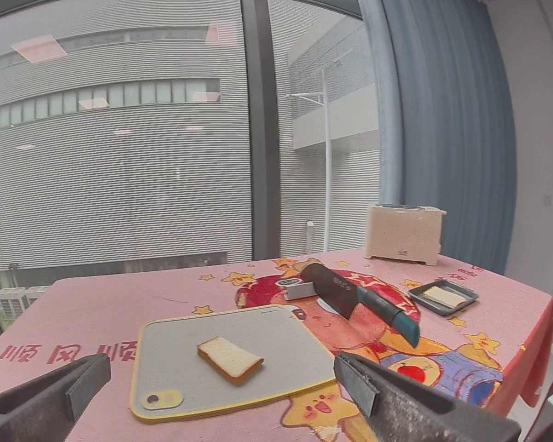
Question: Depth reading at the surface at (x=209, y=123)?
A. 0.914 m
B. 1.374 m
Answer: A

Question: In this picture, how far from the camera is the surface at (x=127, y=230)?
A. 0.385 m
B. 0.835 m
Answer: B

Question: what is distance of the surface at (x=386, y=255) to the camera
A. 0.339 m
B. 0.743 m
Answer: B

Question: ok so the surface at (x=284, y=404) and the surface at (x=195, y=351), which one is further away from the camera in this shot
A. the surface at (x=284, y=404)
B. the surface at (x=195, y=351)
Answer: B

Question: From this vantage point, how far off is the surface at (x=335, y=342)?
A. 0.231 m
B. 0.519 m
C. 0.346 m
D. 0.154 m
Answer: C

